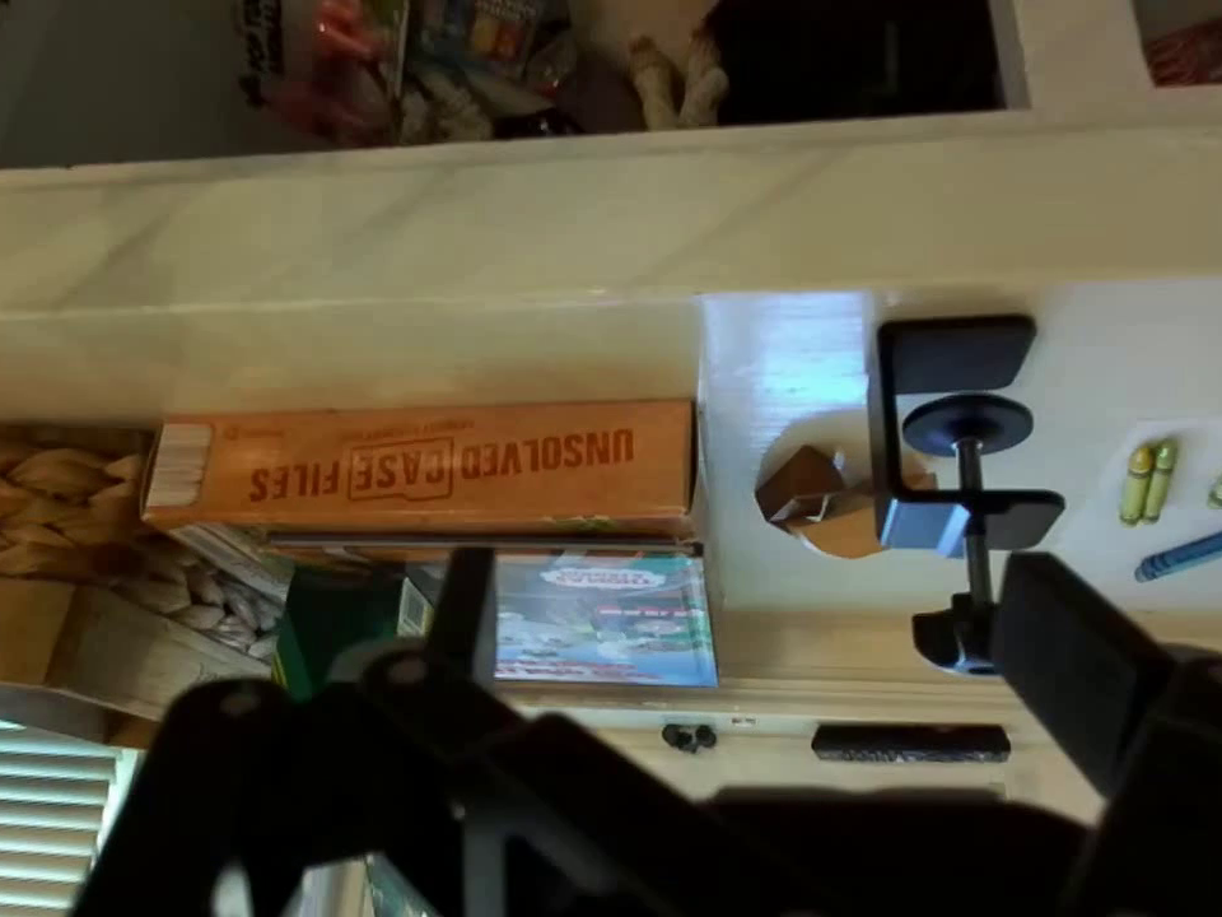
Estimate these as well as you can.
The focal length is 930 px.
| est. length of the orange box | 9.7 inches |
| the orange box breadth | 2.2 inches |
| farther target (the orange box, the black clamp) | the orange box |
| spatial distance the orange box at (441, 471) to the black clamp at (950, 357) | 8.2 inches |
